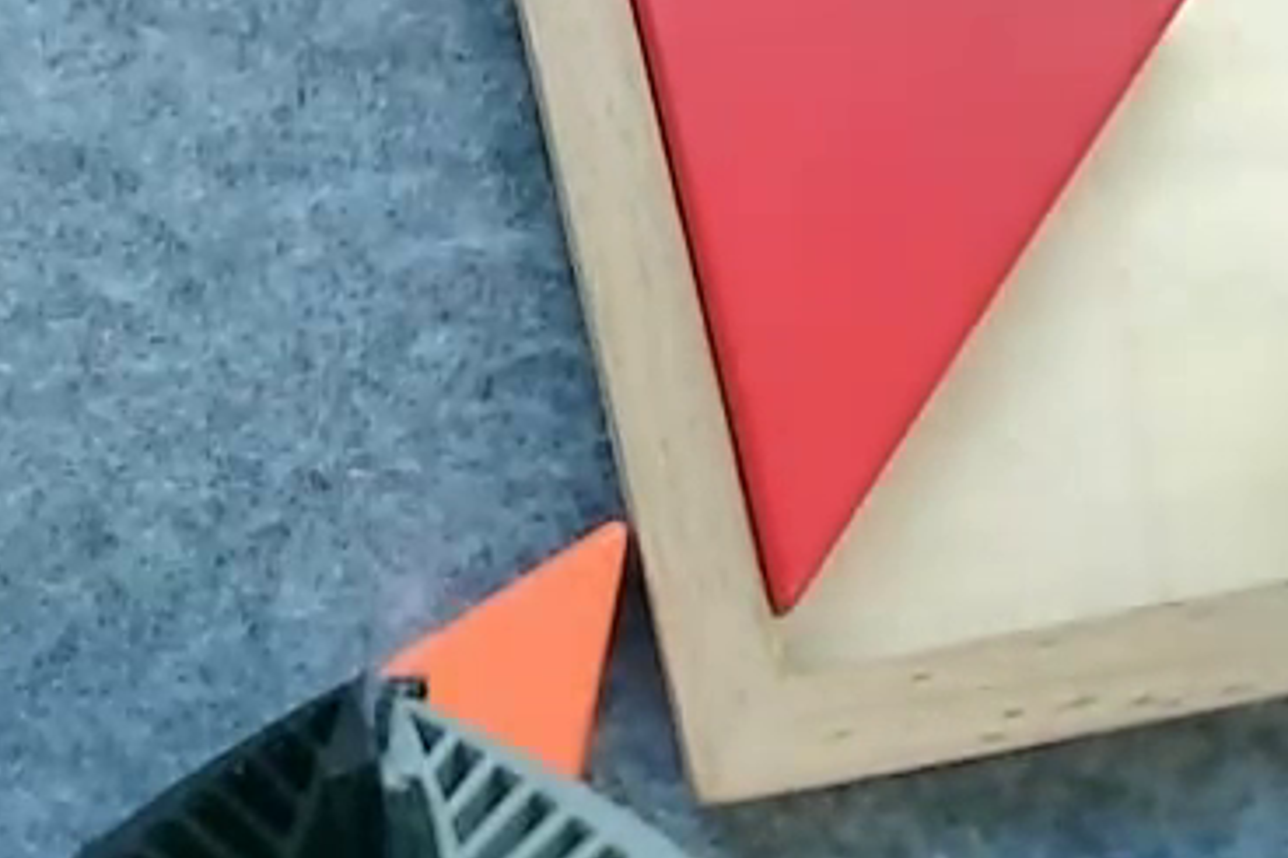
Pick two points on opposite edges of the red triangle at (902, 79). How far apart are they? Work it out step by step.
Actual size ≈ 4.5 cm
Edges: (667, 134), (1168, 19)
Size in pixels = √((1168 − 667)² + (134 − 19)²) = 514 px
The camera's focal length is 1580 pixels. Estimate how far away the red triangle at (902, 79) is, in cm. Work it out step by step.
Depth = focal length × actual size / size in pixels = 1580 × 4.5 / 514 = 13.8 cm
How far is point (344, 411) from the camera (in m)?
0.147
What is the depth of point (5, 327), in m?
0.150
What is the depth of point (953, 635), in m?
0.139
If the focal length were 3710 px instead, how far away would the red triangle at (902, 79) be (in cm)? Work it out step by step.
Depth = focal length × actual size / size in pixels = 3710 × 4.5 / 514 = 32.5 cm
